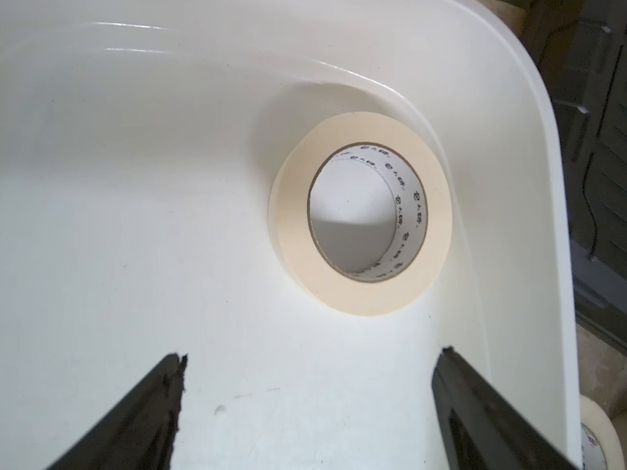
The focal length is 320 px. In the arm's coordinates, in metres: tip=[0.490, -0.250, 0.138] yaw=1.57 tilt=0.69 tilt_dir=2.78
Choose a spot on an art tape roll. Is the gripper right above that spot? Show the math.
Art tape roll: at (368, 139)
Going straight down, the gripper lands at: (266, 307)
Error right in the picture ≈ 0.057 m
Error up in the picture ≈ 0.099 m
Picture right, in the arm's axes = (cos(yaw), sin(yaw)) = (cos(1.57), sin(1.57)) = (0.001, 1.000)
Picture up, in the arm's axes = (-sin(yaw), cos(yaw)) = (-1.000, 0.001)
Move = error right · picture right + error up · picture up = 0.057 · (0.001, 1.000) + 0.099 · (-1.000, 0.001) = (-0.099, 0.057) m
Goal = tip + move = (0.490, -0.250) + (-0.099, 0.057) = (0.391, -0.193) m
Length of the move = √((-0.099)² + 0.057²) = 0.114 m
Lined up (within 0.02 m)? 0.114 ≥ 0.02, so no
